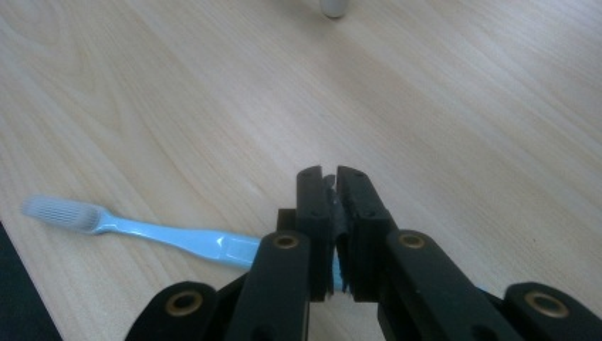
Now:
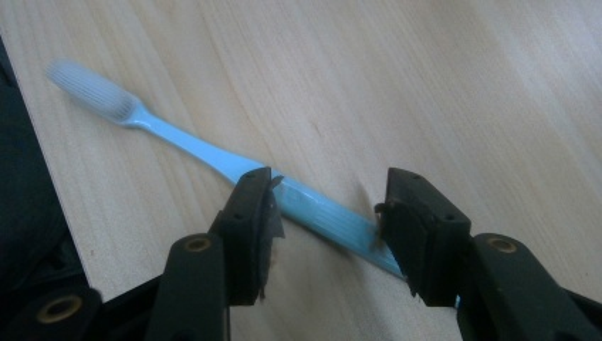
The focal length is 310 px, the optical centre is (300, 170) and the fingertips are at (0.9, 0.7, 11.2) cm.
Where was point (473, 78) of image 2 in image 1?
[382, 104]
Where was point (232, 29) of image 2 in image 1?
[170, 126]
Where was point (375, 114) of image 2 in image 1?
[306, 158]
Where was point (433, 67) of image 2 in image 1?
[344, 105]
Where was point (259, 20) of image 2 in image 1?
[191, 113]
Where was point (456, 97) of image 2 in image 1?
[371, 123]
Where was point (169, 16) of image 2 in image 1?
[118, 132]
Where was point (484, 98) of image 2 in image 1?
[397, 118]
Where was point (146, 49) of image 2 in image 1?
[103, 163]
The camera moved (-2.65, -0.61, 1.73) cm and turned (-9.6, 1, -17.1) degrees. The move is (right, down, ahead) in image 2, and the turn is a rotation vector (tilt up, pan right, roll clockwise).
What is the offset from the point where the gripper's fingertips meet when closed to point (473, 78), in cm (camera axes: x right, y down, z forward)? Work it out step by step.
Match in image 1: (382, 104)
Lens distortion: small
Without the rotation = (382, 104) rotated by (9.6, -1, 17.1) degrees = (404, 76)
Parallax in x = 404 - 473 = -69 px
Pixels from centre = 404 - 300 = 104 px
Depth = (focal length * move right - pixels from centre * move ahead) / parallax = (310 * (-2.65) - 104 * 1.73) / (-69) = (-821.5 - 179.92) / (-69) = -1001.42 / (-69) = 14.5 cm
Right of the camera = (x - centre x) * depth / focal length = (473 - 300) * 14.5 / 310 = 8.1 cm
Down from the camera = (y - centre y) * depth / focal length = (78 - 170) * 14.5 / 310 = -4.3 cm
Offset = (right, down, depth) - fingertips = (8.1, -4.3, 14.5) - (0.9, 0.7, 11.2) = (7.2, -5.0, 3.3) cm
Between the fingers? no
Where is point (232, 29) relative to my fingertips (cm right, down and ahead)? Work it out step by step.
Match in image 1: (170, 126)
Lens distortion: small
Without the rotation = (170, 126) rotated by (9.6, -1, 17.1) degrees = (185, 31)
Parallax in x = 185 - 232 = -47 px
Pixels from centre = 185 - 300 = -115 px
Depth = (focal length * move right - pixels from centre * move ahead) / parallax = (310 * (-2.65) - (-115) * 1.73) / (-47) = (-821.5 - (-198.95)) / (-47) = -622.55 / (-47) = 13.2 cm
Right of the camera = (x - centre x) * depth / focal length = (232 - 300) * 13.2 / 310 = -2.9 cm
Down from the camera = (y - centre y) * depth / focal length = (29 - 170) * 13.2 / 310 = -6.0 cm
Offset = (right, down, depth) - fingertips = (-2.9, -6.0, 13.2) - (0.9, 0.7, 11.2) = (-3.8, -6.7, 2.0) cm
Between the fingers? no
